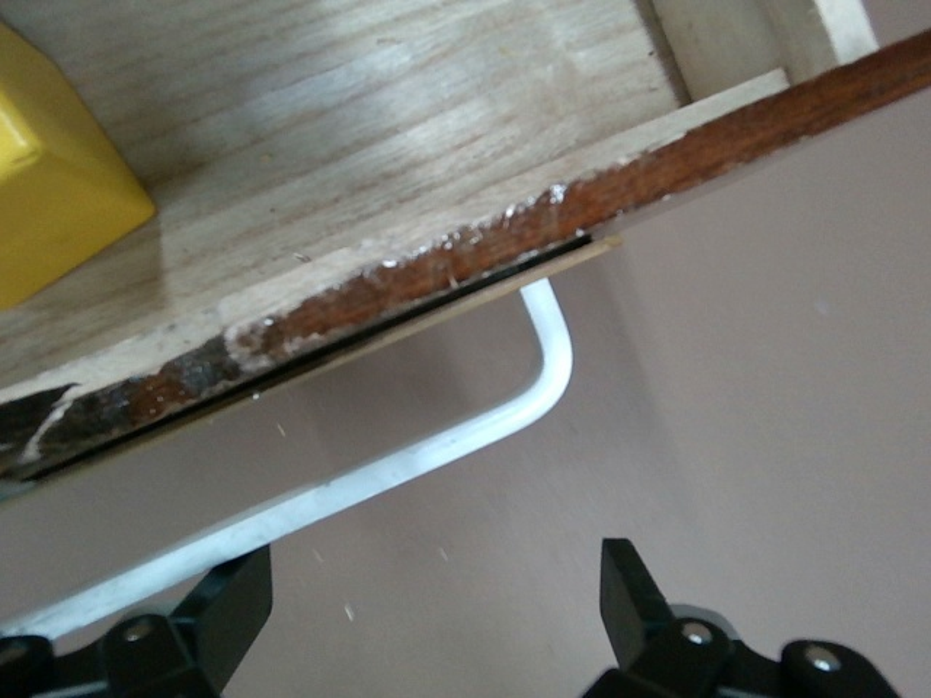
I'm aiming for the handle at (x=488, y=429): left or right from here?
Right.
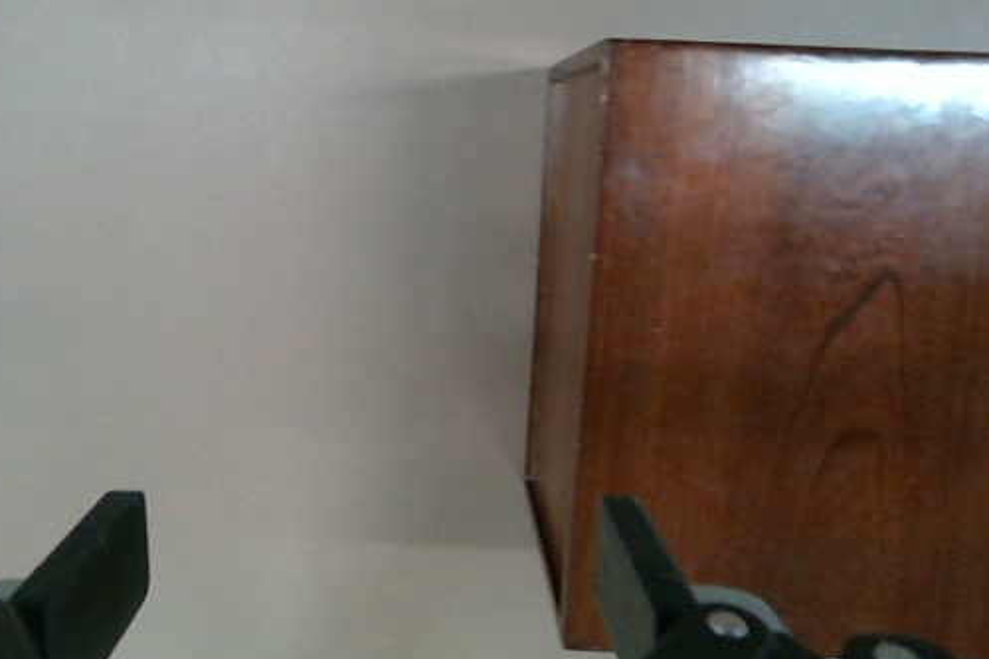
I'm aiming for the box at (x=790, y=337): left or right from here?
Right.
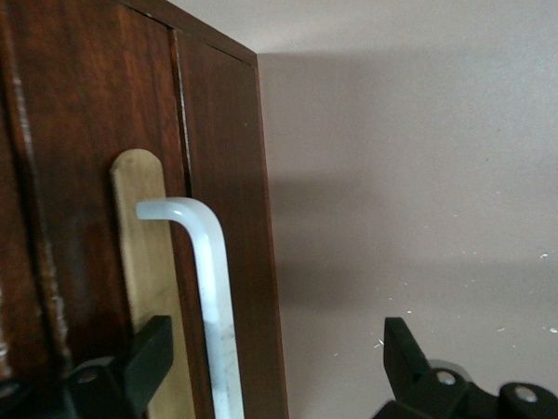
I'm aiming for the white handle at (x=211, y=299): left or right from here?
Left.
